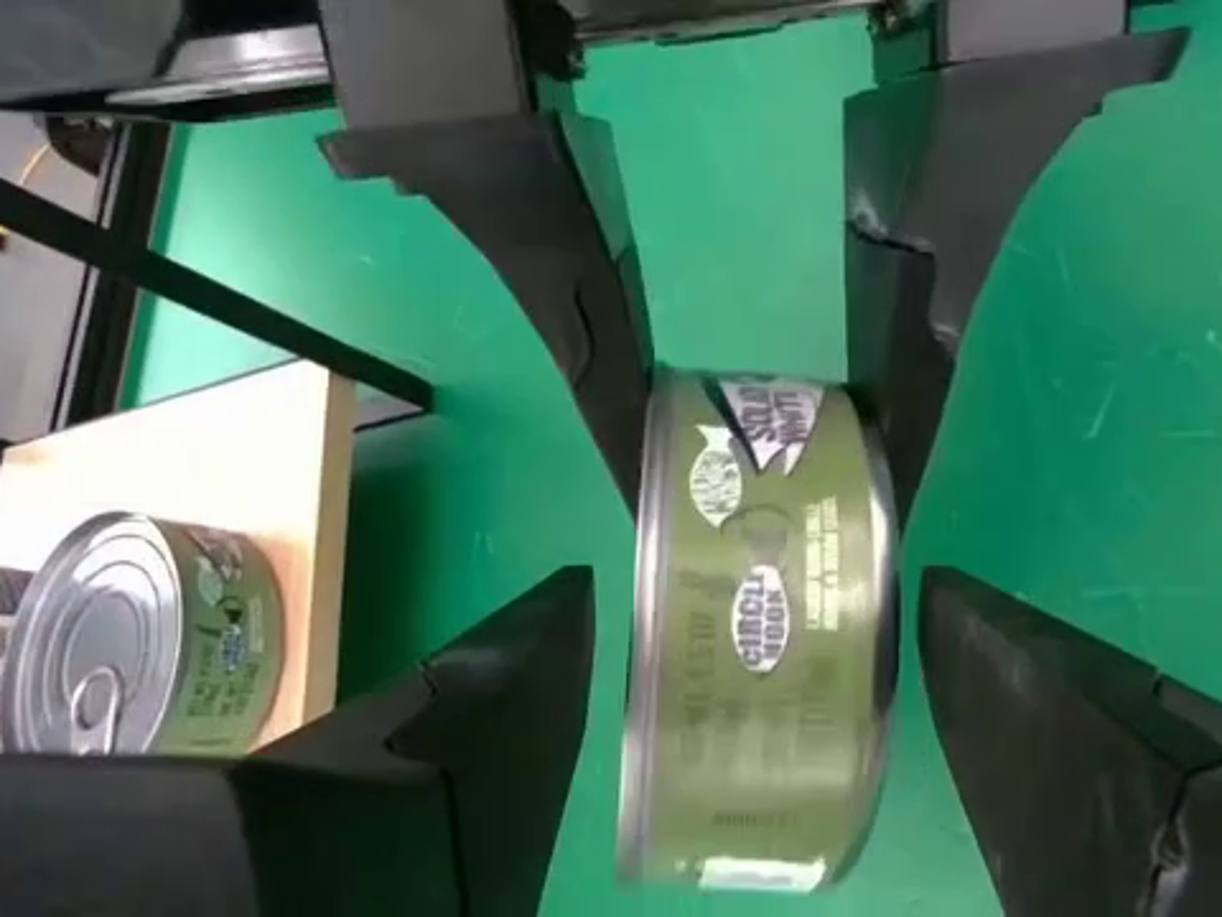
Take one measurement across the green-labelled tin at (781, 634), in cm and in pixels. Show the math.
Actual span ~ 3.0 cm
Edges: (636, 626), (893, 641)
Span in pixels = sqrt((893 - 636)**2 + (641 - 626)**2) = 257 px
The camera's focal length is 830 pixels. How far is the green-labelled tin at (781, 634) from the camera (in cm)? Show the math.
Distance = focal length * actual span / span in pixels = 830 * 3.0 / 257 = 9.7 cm
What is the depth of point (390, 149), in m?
0.09
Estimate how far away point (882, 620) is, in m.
0.10
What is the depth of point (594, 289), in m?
0.11
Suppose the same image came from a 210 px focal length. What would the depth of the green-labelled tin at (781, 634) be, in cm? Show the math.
Distance = focal length * actual span / span in pixels = 210 * 3.0 / 257 = 2.5 cm
